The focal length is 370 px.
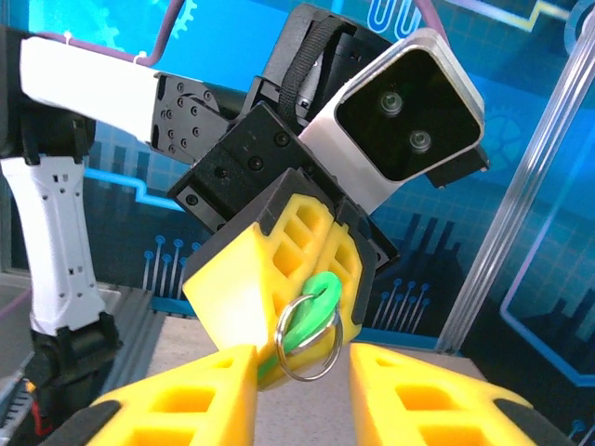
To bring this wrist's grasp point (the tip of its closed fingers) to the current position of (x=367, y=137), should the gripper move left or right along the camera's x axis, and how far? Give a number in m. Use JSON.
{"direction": "right", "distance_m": 0.026}

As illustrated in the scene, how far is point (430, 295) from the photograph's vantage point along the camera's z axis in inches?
34.99

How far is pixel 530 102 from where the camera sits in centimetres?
74.6

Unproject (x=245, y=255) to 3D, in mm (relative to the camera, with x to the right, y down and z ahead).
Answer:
(-15, 8, 105)

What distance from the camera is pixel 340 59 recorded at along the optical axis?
7.95 inches

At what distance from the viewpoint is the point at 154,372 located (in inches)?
22.98

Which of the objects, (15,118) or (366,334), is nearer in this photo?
(15,118)

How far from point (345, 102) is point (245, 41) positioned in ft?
1.909

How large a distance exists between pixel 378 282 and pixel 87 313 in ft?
2.012

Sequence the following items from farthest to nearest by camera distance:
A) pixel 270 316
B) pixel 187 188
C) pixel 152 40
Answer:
pixel 152 40
pixel 187 188
pixel 270 316

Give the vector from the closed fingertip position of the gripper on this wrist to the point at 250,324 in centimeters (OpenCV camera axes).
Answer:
(-1.4, -0.8, 0.4)

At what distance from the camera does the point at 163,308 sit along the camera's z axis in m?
0.765

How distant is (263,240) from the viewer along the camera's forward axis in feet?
0.349

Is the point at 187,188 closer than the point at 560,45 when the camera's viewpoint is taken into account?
Yes

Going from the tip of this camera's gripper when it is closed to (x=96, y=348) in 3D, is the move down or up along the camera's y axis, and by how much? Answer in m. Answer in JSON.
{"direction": "down", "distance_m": 0.113}

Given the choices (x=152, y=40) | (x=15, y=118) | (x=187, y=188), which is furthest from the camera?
(x=152, y=40)

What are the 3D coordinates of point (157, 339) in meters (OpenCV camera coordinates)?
(-0.256, 0.205, 0.656)

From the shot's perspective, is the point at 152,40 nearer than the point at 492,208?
Yes

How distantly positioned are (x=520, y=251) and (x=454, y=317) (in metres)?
0.229

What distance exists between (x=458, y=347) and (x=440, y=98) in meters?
0.933

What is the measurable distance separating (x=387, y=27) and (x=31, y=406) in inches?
31.76

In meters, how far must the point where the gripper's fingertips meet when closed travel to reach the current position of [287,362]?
0.005

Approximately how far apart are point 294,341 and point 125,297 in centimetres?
74.0

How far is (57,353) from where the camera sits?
405 millimetres

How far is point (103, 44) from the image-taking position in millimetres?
612

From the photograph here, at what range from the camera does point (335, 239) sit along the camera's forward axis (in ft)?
0.439

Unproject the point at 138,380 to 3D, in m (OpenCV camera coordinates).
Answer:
(-0.250, 0.239, 0.560)
